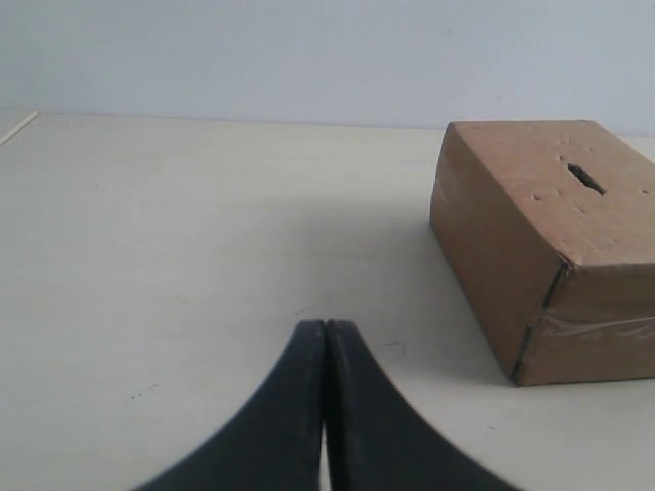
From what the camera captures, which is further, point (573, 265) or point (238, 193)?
point (238, 193)

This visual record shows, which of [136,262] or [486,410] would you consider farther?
[136,262]

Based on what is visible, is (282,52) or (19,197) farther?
(282,52)

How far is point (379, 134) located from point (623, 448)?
17.67 inches

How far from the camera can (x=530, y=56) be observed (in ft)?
2.052

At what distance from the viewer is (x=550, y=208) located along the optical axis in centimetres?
31.4

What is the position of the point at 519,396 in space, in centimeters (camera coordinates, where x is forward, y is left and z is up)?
(32.2, -12.3, -11.0)

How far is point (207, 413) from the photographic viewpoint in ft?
0.990

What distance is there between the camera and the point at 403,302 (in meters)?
0.390

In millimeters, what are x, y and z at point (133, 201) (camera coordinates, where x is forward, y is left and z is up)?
(494, 188, 21)

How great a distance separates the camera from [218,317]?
1.207 feet

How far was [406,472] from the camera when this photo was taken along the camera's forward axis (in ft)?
0.204

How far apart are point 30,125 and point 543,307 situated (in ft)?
2.040

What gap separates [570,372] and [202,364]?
0.236 metres

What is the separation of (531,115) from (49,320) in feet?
1.974

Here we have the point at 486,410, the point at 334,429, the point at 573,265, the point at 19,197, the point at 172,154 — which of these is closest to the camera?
the point at 334,429

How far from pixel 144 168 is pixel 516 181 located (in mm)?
388

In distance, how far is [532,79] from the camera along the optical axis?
64.3 centimetres

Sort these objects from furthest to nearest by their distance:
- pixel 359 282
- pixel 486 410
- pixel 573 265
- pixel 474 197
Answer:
pixel 359 282 → pixel 474 197 → pixel 486 410 → pixel 573 265

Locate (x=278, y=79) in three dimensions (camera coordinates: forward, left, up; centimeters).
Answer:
(63.6, 5.9, 18.1)

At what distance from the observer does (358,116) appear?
2.195 feet

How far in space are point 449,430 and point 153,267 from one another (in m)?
0.256

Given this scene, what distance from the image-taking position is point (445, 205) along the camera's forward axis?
1.423ft
